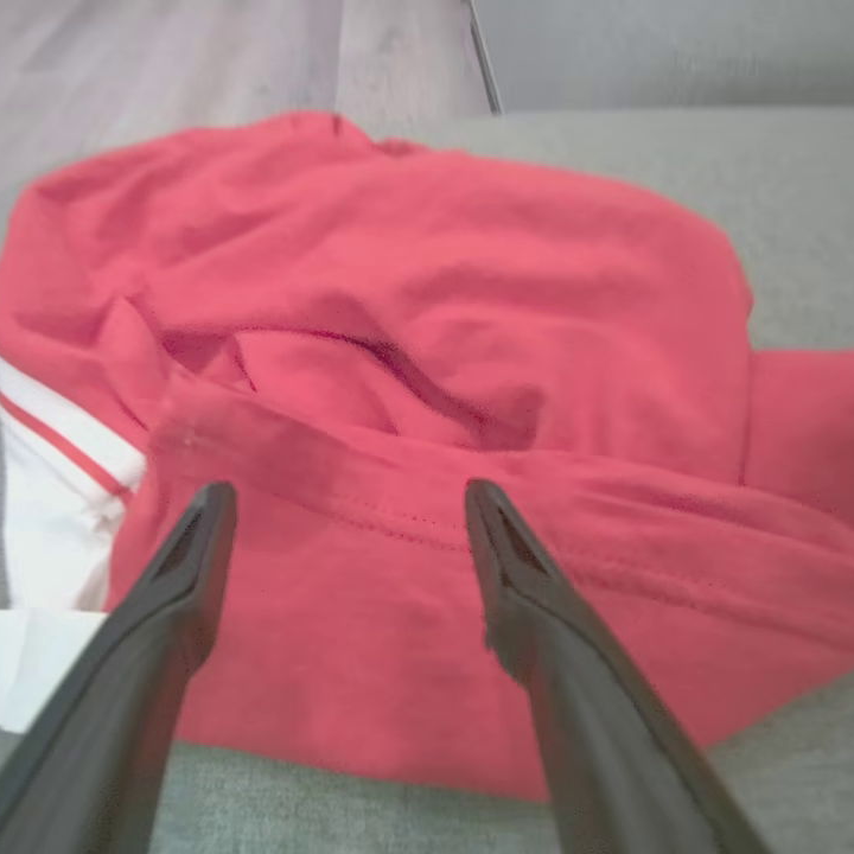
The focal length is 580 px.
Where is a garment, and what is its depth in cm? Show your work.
Position in the image: (332, 318)
Endpoints: (410, 782), (538, 168)
Size in pixels = √((538 − 410)² + (782 − 168)²) = 627 px
True size ≈ 15.8 cm
Depth = focal length × true size / size in pixels = 580 × 15.8 / 627 = 14.6 cm
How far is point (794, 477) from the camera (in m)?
0.114
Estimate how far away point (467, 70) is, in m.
1.148
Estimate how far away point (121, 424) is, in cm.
15.6
